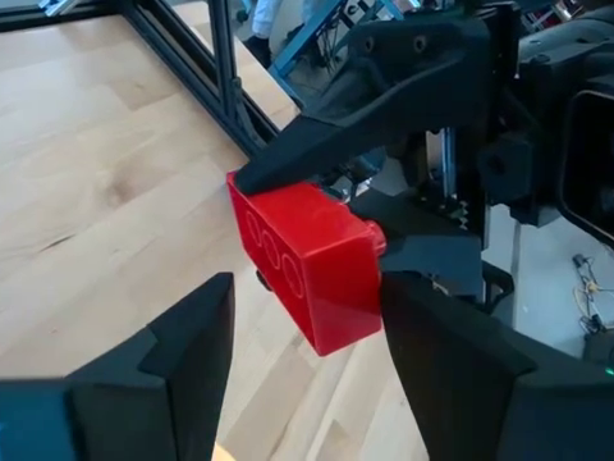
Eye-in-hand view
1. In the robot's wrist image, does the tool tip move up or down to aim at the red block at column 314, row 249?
up
